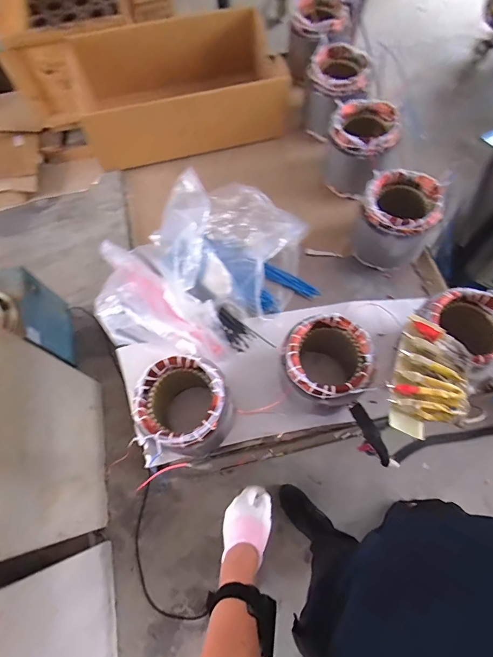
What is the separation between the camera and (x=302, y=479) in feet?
4.76

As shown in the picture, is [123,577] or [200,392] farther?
[123,577]

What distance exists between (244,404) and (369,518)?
1054 millimetres

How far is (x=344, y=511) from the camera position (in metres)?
1.43

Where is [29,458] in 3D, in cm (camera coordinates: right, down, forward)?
(-62.4, 37.4, 103.8)

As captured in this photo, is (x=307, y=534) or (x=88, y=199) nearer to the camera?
(x=307, y=534)

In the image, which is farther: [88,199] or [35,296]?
[88,199]

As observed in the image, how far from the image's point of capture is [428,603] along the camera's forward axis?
0.45 meters

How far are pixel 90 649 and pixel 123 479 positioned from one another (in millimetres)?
539

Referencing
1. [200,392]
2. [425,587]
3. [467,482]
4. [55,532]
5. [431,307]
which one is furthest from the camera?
[467,482]

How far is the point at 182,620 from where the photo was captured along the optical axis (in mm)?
1294

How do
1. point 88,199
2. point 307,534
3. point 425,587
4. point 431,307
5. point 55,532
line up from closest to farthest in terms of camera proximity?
1. point 425,587
2. point 431,307
3. point 55,532
4. point 307,534
5. point 88,199

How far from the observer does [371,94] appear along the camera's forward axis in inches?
43.32

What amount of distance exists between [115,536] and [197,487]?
357mm

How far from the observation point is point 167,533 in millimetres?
1439

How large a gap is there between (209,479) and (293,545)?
1.327 feet

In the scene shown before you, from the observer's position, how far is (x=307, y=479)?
145.2 cm

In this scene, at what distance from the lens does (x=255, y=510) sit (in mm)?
598

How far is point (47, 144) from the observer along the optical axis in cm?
227.4

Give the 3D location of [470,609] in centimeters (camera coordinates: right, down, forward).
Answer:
(26.7, 33.4, 43.0)

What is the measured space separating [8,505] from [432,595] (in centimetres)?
96.9

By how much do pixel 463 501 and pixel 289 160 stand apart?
1450 mm

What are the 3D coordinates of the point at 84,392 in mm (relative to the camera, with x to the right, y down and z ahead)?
(-652, 259, 1452)
